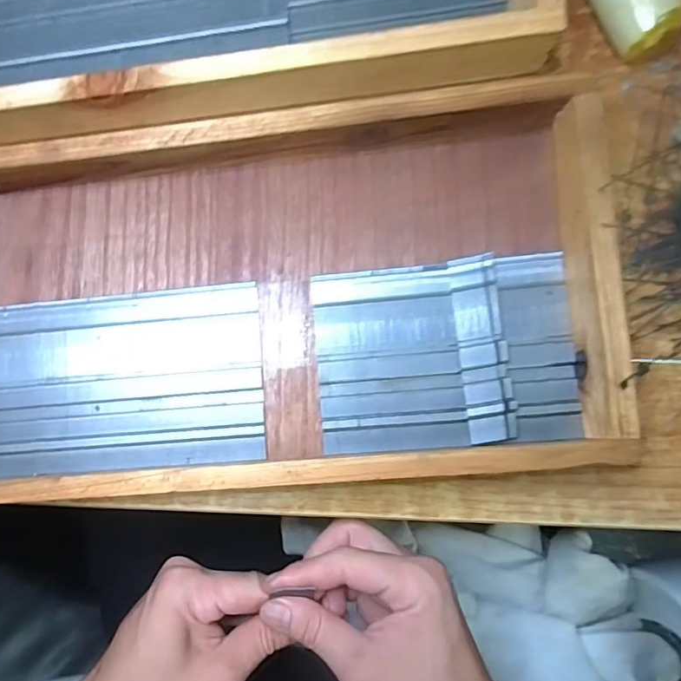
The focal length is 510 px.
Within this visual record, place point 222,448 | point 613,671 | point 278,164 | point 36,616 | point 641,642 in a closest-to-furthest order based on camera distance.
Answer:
point 222,448
point 278,164
point 613,671
point 641,642
point 36,616

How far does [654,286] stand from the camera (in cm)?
31.6

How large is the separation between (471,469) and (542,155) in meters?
0.183

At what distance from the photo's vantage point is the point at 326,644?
0.812ft

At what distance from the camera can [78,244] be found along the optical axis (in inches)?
11.53

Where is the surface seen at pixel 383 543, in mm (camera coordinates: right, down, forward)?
(23, 118, 289)

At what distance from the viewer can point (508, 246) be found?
0.312 metres

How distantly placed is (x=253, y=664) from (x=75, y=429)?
16.8 cm

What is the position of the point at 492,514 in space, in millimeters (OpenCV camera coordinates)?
(81, 97, 287)

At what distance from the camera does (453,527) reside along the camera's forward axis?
17.96 inches

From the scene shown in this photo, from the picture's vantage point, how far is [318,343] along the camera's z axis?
292mm

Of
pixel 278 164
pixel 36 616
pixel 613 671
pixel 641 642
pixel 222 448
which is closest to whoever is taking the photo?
pixel 222 448

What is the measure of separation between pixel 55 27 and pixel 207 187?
0.117 metres

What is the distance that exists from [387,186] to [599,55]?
14.1 centimetres

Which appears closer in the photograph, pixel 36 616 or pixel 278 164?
pixel 278 164

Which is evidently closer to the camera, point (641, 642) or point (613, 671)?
point (613, 671)

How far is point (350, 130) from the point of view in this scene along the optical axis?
0.964 feet

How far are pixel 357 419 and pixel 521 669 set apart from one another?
0.265 m

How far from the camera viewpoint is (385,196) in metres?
0.313

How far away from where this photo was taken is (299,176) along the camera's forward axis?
1.023ft

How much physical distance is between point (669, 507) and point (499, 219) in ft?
0.591

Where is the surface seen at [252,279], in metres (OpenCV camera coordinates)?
(-0.054, -0.034, 0.297)

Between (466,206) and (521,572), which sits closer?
(466,206)
